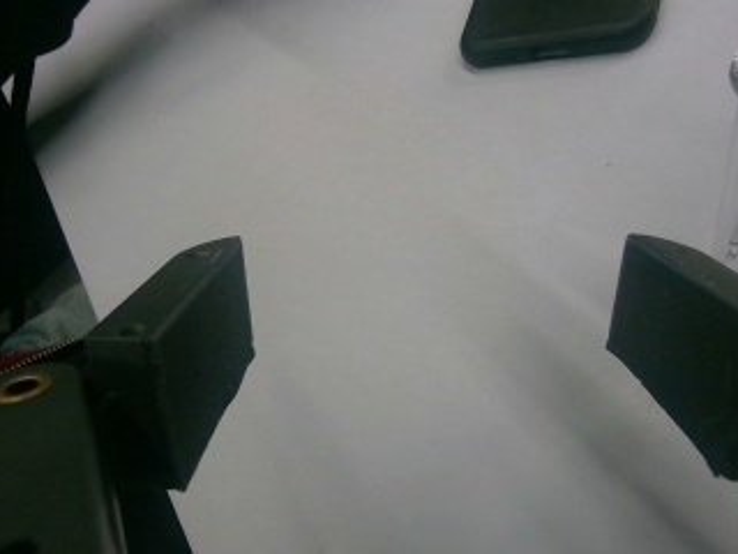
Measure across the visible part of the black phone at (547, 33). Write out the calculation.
Physical size ≈ 7.4 cm
Edges: (464, 33), (649, 33)
Size in pixels = 649 - 464 = 185 px
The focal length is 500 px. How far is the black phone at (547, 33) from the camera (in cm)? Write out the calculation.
Depth = focal length · physical size / size in pixels = 500 · 7.4 / 185 = 20.0 cm
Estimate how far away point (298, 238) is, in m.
0.212
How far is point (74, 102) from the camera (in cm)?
38.3
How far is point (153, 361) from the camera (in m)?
0.068
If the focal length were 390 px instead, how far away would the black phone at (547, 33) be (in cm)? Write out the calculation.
Depth = focal length · physical size / size in pixels = 390 · 7.4 / 185 = 15.6 cm
